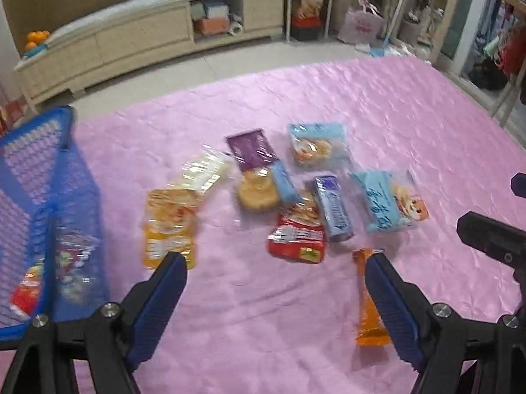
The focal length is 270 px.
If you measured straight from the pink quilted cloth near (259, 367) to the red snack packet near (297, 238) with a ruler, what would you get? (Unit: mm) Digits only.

137

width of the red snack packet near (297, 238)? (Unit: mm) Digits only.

52

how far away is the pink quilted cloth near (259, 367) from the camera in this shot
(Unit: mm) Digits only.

196

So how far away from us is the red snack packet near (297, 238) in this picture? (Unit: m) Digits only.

0.276

